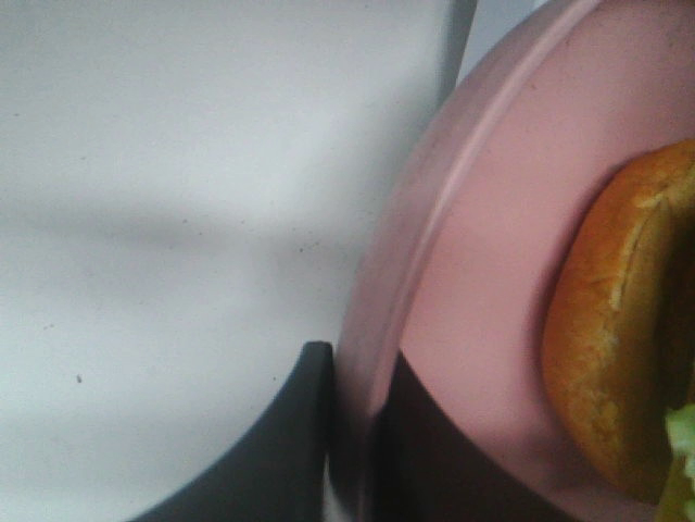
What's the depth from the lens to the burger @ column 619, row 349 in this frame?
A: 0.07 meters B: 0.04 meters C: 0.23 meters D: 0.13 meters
D
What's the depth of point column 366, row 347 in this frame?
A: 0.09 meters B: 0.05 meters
A
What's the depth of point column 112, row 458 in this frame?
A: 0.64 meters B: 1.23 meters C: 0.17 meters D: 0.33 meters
C
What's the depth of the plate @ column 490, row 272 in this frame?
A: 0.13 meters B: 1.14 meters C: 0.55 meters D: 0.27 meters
A
